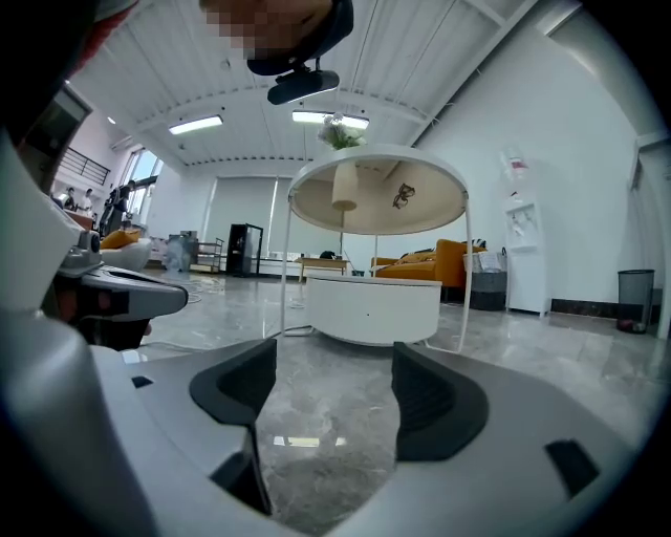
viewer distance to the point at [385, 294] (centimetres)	32.7
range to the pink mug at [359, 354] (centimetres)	can't see any pink mug
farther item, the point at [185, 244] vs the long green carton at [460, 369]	not visible
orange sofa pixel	[440, 263]
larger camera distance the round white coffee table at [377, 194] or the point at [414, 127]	point at [414, 127]
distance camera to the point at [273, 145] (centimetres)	293.2
